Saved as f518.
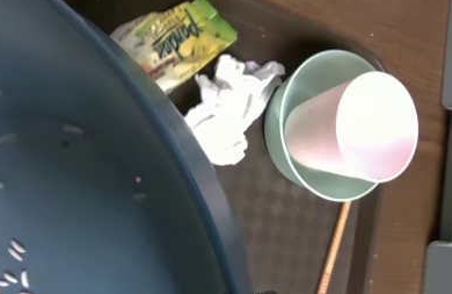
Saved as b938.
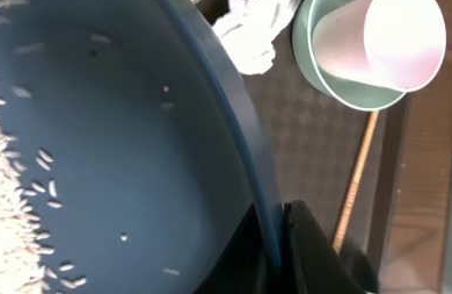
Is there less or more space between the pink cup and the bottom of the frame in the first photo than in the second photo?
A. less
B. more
A.

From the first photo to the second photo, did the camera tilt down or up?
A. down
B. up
A.

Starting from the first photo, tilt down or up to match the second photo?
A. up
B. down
B.

